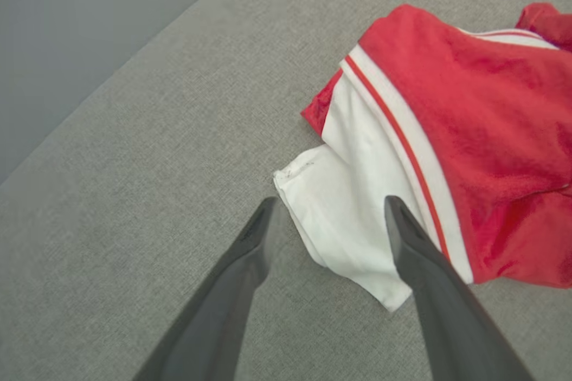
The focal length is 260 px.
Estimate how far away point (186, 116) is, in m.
0.199
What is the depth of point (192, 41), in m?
0.219
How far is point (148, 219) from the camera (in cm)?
18.2
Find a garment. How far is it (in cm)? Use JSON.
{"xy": [498, 125], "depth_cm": 13.7}
